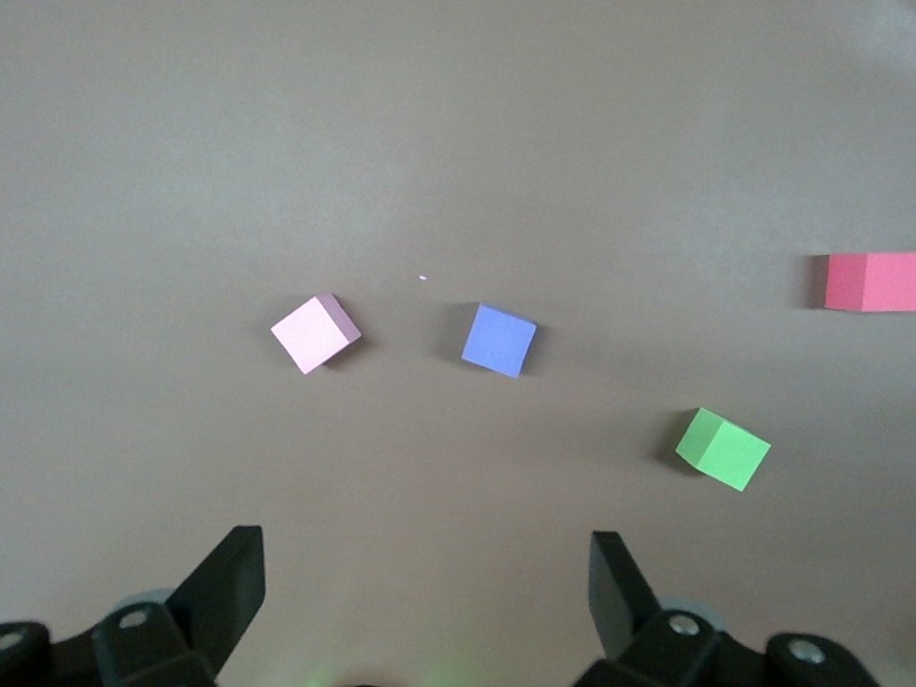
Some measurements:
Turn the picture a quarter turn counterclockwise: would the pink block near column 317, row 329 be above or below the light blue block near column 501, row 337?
below
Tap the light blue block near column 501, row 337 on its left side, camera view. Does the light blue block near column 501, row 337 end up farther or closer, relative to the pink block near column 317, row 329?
farther
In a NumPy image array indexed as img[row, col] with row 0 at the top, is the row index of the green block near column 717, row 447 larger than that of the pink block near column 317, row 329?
yes
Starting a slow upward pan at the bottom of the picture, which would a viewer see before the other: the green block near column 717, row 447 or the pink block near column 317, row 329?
the green block
